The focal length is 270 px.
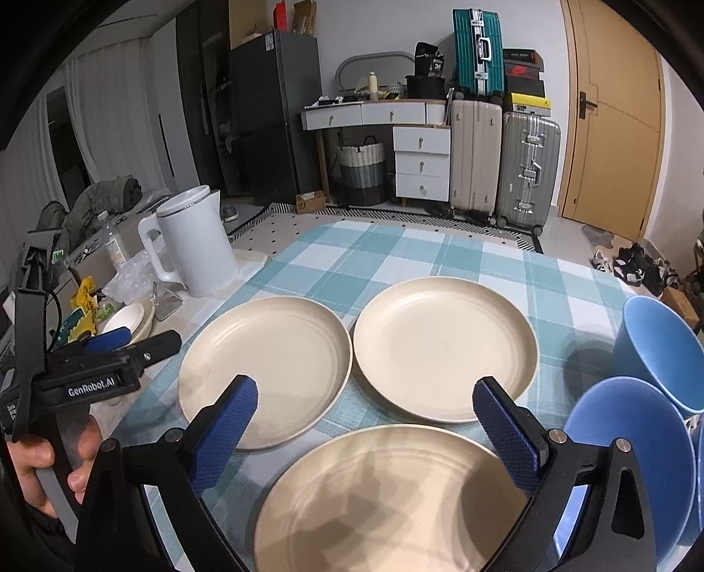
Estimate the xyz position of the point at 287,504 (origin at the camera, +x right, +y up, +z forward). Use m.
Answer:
(-0.061, -0.163, 0.167)

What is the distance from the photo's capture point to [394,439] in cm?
20.9

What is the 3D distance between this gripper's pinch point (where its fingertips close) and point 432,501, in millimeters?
139

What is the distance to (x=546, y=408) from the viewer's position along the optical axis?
0.219 m

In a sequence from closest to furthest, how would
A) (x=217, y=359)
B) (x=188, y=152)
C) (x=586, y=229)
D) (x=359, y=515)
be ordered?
(x=359, y=515) → (x=217, y=359) → (x=586, y=229) → (x=188, y=152)

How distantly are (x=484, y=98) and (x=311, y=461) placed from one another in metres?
1.938

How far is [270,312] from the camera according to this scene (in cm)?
36.9

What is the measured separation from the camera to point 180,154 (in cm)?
213.0

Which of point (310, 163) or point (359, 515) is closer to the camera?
point (359, 515)

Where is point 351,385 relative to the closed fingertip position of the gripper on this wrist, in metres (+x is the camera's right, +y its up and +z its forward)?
(-0.014, -0.049, 0.144)

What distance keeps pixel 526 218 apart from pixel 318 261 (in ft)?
5.429

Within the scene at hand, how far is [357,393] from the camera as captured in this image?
267 millimetres

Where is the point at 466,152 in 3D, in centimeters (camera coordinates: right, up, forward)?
(66.1, 97.0, 143.8)

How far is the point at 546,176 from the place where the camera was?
1.283 m

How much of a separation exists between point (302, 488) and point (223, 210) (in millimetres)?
2487

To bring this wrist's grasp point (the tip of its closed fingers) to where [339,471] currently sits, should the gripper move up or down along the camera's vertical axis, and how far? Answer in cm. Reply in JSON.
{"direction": "down", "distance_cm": 10.5}

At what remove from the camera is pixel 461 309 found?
33.7 cm

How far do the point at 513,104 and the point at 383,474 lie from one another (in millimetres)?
1979

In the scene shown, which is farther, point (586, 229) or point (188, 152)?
point (188, 152)

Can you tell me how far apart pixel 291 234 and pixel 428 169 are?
1.032m

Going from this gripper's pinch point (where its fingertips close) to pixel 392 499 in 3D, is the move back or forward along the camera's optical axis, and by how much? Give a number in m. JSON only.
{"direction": "forward", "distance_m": 0.044}

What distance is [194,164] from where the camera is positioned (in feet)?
7.437

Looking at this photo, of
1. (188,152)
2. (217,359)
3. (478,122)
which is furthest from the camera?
(188,152)

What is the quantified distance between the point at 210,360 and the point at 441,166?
1766 mm

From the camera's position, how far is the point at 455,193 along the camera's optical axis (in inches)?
65.25

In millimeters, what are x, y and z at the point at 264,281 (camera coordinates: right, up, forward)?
(-167, 37, 436)

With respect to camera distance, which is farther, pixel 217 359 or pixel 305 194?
pixel 305 194
